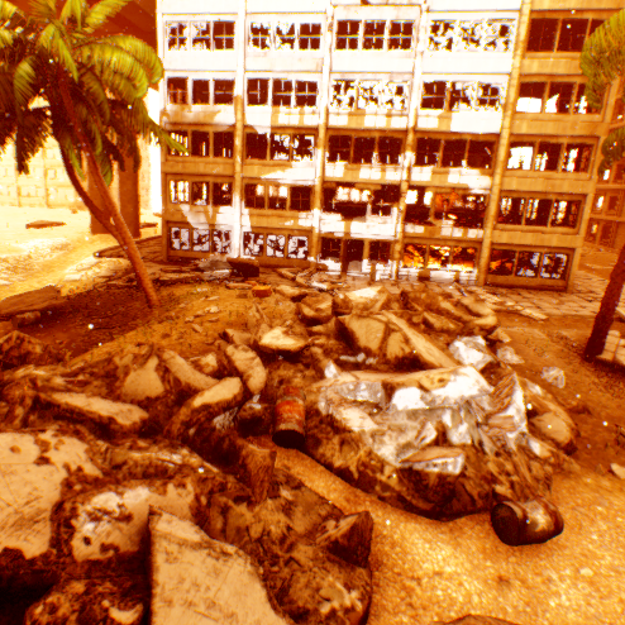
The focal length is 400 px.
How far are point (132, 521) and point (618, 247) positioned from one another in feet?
165

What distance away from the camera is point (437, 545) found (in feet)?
19.4

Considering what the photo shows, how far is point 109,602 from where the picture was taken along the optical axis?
3.64 meters

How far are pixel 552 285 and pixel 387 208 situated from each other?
11.9 metres

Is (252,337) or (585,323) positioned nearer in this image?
(252,337)

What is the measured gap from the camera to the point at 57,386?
21.3ft

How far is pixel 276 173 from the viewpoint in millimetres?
24037

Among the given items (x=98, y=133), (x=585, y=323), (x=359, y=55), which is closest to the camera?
(x=98, y=133)

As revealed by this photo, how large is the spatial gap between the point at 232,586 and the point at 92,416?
10.0 ft

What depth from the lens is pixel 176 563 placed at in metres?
3.99

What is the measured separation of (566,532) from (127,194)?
119ft

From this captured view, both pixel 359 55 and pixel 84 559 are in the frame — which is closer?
pixel 84 559

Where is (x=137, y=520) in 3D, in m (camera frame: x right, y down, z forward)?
(-1.97, 2.29, 4.57)

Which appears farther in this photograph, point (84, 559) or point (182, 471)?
point (182, 471)

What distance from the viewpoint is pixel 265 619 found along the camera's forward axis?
156 inches

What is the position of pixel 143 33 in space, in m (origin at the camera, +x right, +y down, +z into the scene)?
(-13.36, -22.08, 29.47)

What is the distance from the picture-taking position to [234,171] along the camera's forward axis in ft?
79.4

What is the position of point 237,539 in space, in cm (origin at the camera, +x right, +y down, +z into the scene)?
(-95, 277, 516)

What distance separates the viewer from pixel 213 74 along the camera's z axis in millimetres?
22690

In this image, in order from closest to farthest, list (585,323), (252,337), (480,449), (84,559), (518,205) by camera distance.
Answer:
(84,559) < (480,449) < (252,337) < (585,323) < (518,205)

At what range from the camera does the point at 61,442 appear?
498 centimetres

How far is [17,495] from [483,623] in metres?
4.69

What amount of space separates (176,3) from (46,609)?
91.4ft
